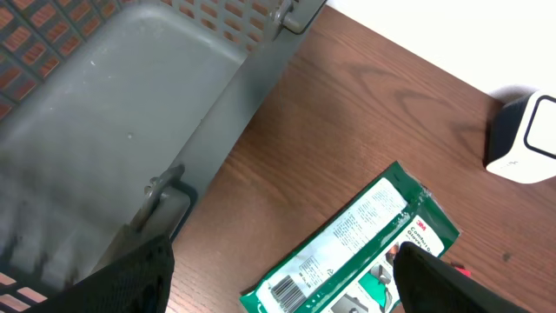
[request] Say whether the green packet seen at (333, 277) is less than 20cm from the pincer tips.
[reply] No
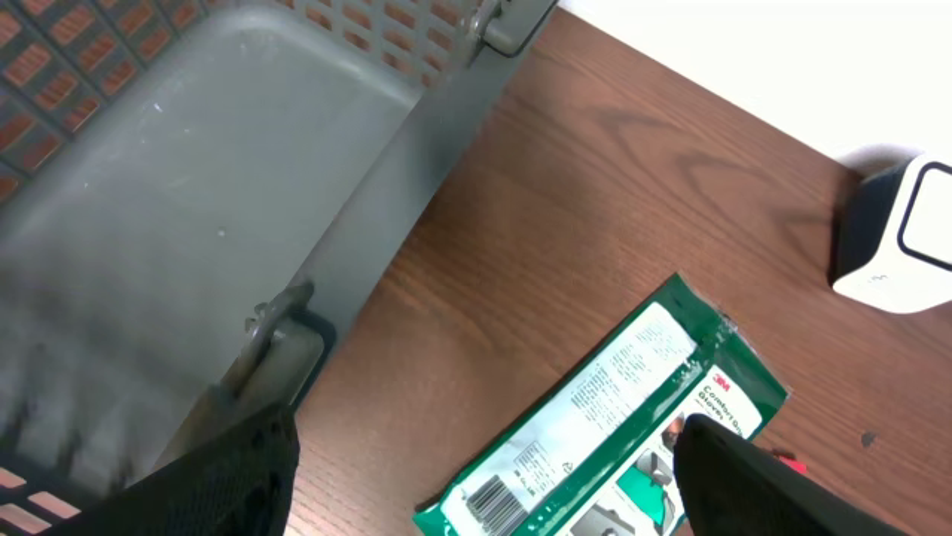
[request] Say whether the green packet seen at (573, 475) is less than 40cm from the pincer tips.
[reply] Yes
